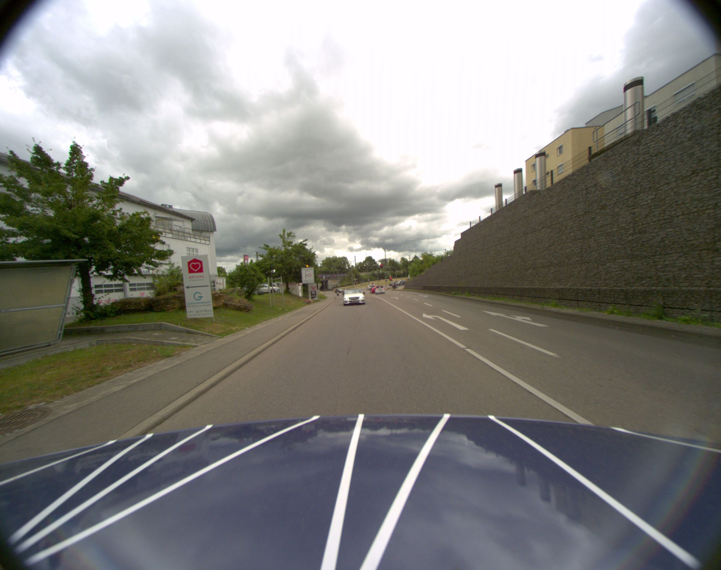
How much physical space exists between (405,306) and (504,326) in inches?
408

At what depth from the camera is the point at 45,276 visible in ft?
21.9

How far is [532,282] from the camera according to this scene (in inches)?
522

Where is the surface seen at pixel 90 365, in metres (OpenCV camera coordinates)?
(-5.98, 1.70, 5.58)

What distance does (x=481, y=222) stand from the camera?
23624 millimetres

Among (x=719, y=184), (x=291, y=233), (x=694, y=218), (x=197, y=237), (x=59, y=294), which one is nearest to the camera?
(x=719, y=184)

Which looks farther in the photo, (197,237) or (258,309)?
(197,237)

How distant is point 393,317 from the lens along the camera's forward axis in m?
12.9

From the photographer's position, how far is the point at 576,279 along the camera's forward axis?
10.3 m

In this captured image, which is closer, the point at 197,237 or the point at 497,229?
the point at 497,229

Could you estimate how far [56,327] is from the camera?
22.5ft

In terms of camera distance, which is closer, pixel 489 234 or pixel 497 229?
pixel 497 229

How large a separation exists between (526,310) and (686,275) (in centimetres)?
556

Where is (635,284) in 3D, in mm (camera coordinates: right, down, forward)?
(8474, -88, 7851)

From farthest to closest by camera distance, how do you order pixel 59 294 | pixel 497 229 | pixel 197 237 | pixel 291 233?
pixel 197 237, pixel 291 233, pixel 497 229, pixel 59 294

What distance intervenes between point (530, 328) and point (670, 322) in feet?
10.2

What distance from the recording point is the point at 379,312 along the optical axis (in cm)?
1575

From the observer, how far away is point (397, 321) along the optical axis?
38.1 feet

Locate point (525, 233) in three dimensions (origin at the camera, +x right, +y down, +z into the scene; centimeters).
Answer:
(923, -307, 1431)

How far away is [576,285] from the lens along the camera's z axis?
10.3 metres

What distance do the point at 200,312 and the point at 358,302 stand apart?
13.1m

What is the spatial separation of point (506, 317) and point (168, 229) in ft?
128

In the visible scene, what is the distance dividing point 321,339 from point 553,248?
11476 millimetres
